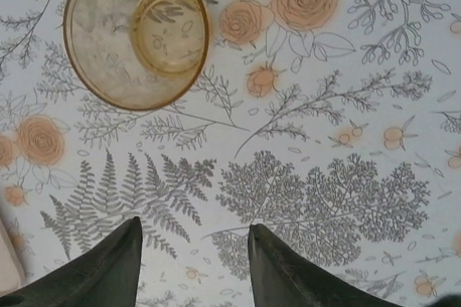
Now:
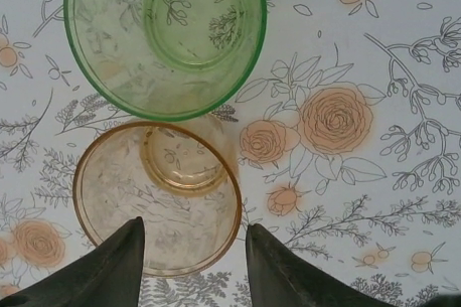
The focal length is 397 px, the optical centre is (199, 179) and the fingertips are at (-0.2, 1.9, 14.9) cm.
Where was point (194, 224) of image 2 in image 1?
[181, 111]
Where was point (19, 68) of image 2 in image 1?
out of view
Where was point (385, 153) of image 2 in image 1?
[352, 26]
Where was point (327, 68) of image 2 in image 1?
out of view
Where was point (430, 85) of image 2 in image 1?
out of view
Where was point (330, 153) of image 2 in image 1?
[302, 30]
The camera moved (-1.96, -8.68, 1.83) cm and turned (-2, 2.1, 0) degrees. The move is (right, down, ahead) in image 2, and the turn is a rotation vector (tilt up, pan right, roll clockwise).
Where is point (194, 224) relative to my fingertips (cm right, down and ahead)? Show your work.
Match in image 1: (181, 111)
Lens distortion: small
Corrected for the turn = (181, 111) rotated by (2, -2.1, 0) degrees = (166, 96)
Shift in y = 96 - 224 = -128 px
Pixels from centre = 96 - 179 = -83 px
Depth = (focal length × move down - pixels from centre × move ahead) / shift = (397 × (-8.68) - (-83) × 1.83) / (-128) = (-3445.96 - (-151.89)) / (-128) = -3294.07 / (-128) = 25.7 cm
Right of the camera = (x - centre x) × depth / focal length = (194 - 199) × 25.7 / 397 = -0.3 cm
Down from the camera = (y - centre y) × depth / focal length = (224 - 179) × 25.7 / 397 = 2.9 cm
Offset = (right, down, depth) - fingertips = (-0.3, 2.9, 25.7) - (-0.2, 1.9, 14.9) = (-0.1, 1.0, 10.8) cm
Would closing now pinch that exact spot? no
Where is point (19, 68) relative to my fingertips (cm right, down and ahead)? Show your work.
Match in image 1: out of view, so can't triangulate
Depth by eye ≈ 23.5 cm
Right of the camera = (x - centre x) × depth / focal length = (19 - 199) × 23.5 / 397 = -10.7 cm
Down from the camera = (y - centre y) × depth / focal length = (68 - 179) × 23.5 / 397 = -6.6 cm
Offset = (right, down, depth) - fingertips = (-10.7, -6.6, 23.5) - (-0.2, 1.9, 14.9) = (-10.5, -8.5, 8.6) cm
Would closing now pinch that exact spot? no
